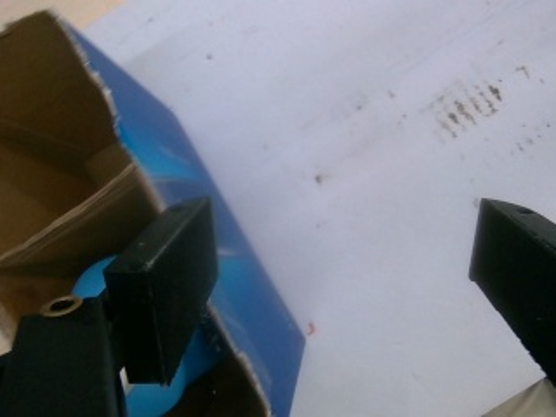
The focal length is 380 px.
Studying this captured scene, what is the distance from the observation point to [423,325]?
12.89 inches

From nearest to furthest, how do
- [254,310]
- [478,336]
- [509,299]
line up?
[509,299] < [254,310] < [478,336]

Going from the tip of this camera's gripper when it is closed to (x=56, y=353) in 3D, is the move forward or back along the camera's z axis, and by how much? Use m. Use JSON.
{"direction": "back", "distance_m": 0.053}

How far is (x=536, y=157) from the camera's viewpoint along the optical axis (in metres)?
0.322

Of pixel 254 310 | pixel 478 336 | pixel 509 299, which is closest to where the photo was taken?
pixel 509 299

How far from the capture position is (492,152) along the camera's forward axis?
0.327 meters

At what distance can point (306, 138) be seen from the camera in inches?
13.69

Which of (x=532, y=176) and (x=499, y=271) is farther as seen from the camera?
(x=532, y=176)

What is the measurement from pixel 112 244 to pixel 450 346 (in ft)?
0.945

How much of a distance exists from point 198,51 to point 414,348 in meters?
0.340

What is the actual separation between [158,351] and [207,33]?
0.351 meters

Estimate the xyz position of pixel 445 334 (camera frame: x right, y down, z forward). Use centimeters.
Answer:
(15.0, 11.3, 32.5)

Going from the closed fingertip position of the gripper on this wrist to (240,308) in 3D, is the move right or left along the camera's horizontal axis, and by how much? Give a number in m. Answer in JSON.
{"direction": "left", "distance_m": 0.040}

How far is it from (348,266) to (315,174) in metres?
0.089

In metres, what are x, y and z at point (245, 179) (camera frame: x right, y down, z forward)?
(-0.029, -0.026, 0.353)

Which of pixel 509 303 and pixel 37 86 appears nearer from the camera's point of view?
pixel 509 303

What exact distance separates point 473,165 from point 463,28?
12.9 centimetres

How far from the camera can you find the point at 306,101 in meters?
0.350

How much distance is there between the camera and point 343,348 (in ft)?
1.099

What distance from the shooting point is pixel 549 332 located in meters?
0.073

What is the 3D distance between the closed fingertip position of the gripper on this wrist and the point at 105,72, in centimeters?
18.3

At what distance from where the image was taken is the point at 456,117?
1.090 feet

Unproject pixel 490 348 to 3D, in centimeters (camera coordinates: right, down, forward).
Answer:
(18.9, 12.5, 31.9)

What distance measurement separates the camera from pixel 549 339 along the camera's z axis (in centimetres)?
7.3

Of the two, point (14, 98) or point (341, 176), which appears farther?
point (341, 176)

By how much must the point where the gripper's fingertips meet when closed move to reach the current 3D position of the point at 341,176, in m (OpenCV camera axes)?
(0.040, -0.037, 0.230)

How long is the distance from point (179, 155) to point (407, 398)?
0.283m
